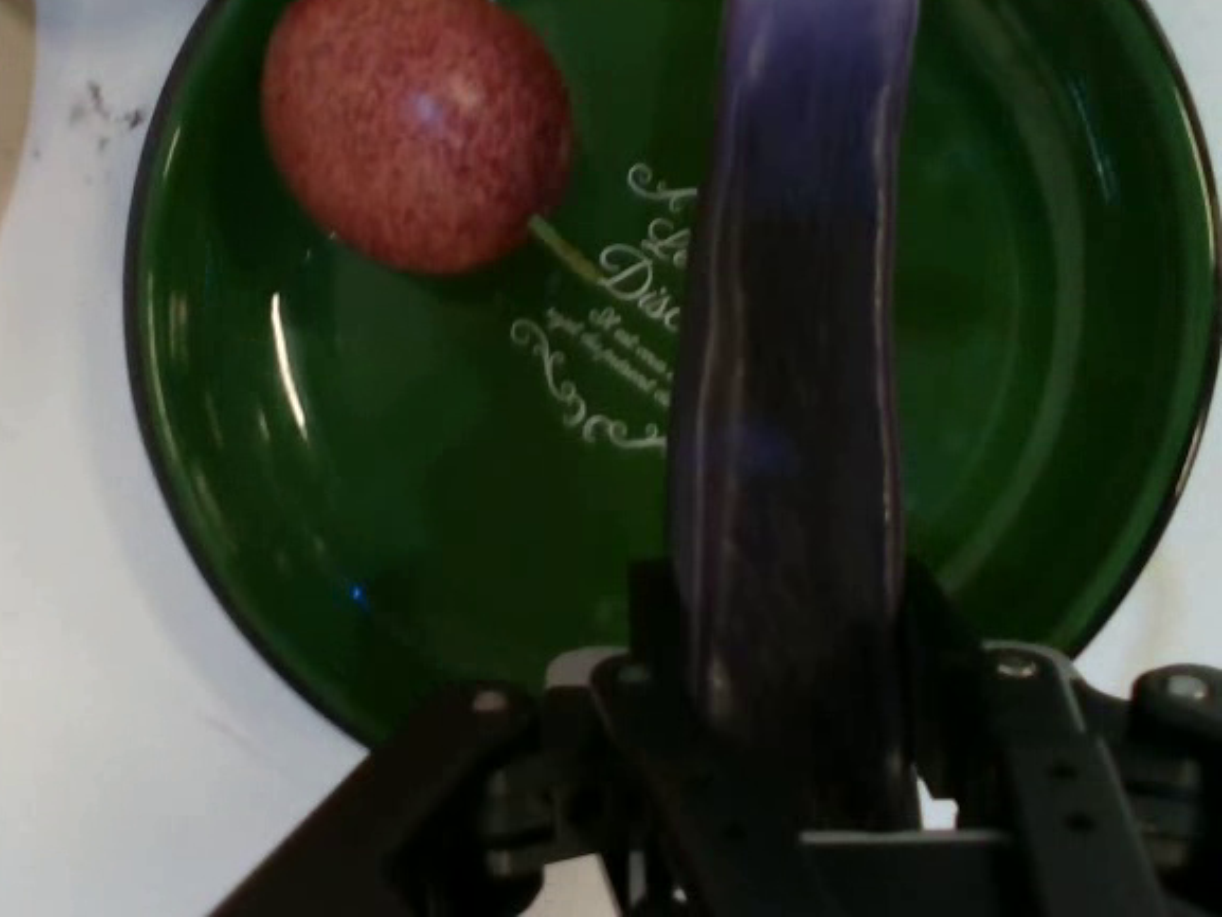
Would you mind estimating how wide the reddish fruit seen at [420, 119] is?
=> roughly 2.6 in
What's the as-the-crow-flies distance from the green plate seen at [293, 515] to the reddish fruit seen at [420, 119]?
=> roughly 4.0 in
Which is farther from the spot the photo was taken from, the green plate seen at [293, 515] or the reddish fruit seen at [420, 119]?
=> the green plate
